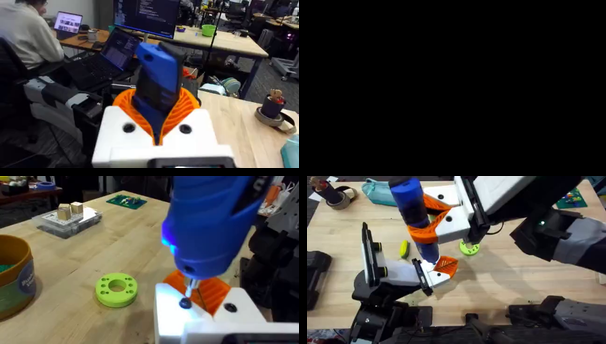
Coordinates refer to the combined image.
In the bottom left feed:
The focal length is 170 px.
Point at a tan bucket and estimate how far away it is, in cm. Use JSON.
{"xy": [13, 277], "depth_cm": 25.8}
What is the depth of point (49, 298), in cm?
33.4
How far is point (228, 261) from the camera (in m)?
0.113
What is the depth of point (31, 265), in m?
0.296
